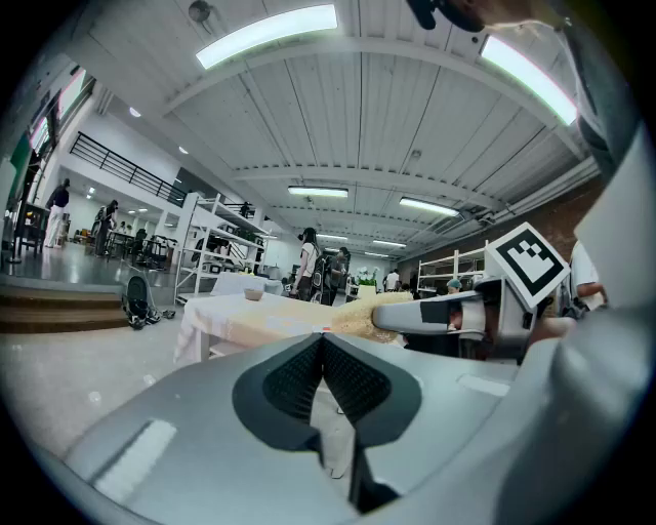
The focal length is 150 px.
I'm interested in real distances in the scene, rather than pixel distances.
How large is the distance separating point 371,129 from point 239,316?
2.418 metres

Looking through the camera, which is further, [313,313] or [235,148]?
[235,148]

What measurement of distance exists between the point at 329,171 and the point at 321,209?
1941mm

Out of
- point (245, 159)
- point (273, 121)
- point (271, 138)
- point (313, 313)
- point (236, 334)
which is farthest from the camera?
point (245, 159)

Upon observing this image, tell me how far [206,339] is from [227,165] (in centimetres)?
356.7

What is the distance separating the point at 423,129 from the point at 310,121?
148.1 centimetres

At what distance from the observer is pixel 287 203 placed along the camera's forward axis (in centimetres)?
437.8

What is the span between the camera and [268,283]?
2152 mm

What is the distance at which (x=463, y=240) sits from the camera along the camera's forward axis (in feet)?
11.365

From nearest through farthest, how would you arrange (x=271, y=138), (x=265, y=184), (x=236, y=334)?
(x=236, y=334) → (x=271, y=138) → (x=265, y=184)

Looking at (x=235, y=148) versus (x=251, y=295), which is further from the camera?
(x=235, y=148)

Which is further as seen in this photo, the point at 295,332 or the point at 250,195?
the point at 250,195

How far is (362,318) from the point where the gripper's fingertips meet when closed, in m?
0.070

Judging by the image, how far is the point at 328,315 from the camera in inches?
29.58

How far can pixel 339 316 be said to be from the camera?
177 mm

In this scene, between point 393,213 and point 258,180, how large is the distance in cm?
353.9

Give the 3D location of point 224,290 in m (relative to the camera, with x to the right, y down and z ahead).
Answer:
(-1.492, 0.479, 2.079)

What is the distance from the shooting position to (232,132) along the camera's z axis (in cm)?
183.8

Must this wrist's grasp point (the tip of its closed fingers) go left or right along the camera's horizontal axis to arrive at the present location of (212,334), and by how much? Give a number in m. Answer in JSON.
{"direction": "left", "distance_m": 0.402}

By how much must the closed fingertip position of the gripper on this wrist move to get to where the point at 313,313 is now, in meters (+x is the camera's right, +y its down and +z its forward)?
(-0.062, 0.217, 0.635)

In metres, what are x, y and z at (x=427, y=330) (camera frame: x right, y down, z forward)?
(0.091, 0.063, 0.114)

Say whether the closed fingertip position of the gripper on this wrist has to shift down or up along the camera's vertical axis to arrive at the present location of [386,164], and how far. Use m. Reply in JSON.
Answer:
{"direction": "up", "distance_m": 1.626}

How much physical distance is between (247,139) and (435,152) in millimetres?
2916

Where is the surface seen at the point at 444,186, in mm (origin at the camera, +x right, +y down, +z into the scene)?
(2173, -1321, 2229)

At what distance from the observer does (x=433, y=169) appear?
2.036 metres

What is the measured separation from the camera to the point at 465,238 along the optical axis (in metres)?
3.387

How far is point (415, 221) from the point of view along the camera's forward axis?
161.12 inches
